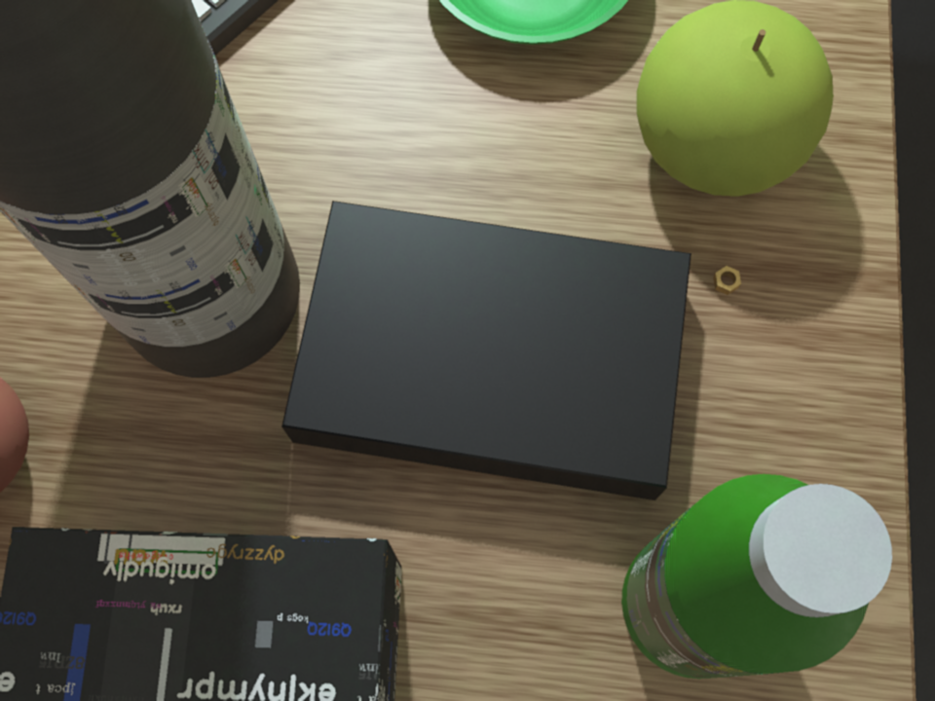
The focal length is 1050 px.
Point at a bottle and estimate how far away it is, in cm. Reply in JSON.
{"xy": [757, 579], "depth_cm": 25.6}
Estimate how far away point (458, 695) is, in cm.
38.3
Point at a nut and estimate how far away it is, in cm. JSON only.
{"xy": [729, 274], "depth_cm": 43.2}
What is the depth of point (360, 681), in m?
0.314
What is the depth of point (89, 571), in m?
0.324
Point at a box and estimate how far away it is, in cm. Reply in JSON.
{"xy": [492, 350], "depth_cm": 39.5}
